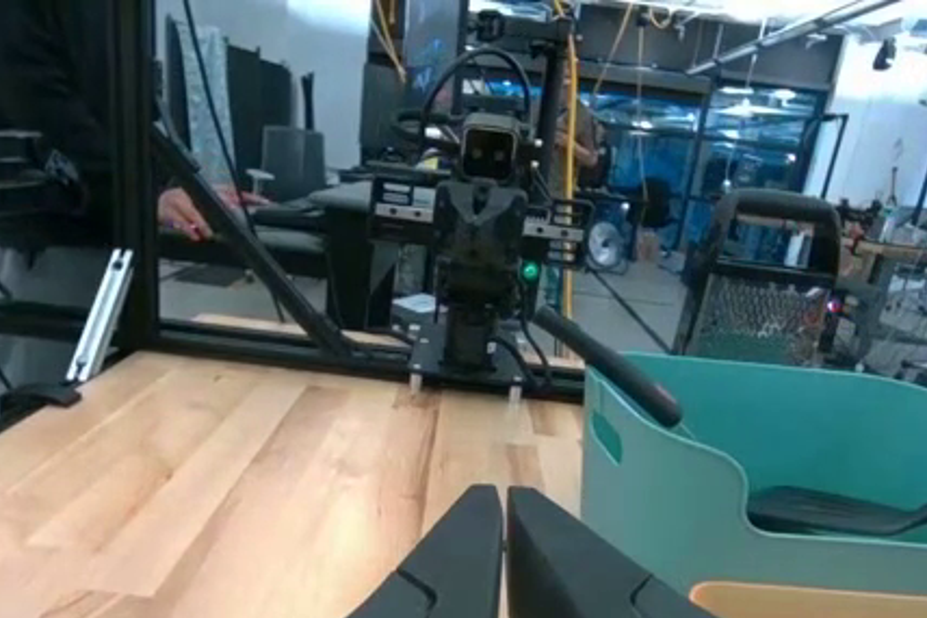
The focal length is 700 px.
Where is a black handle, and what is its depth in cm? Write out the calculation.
Location: (611, 365)
Edge pixels: (542, 308), (678, 419)
Size in the image = √((678 − 542)² + (419 − 308)²) = 176 px
Actual size ≈ 11.6 cm
Distance from the camera = focal length × actual size ÷ size in the image = 700 × 11.6 ÷ 176 = 46.1 cm
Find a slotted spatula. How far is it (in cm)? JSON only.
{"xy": [793, 510], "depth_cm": 45.5}
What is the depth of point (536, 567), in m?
0.081
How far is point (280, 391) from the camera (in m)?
0.702
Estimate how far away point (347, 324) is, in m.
1.280
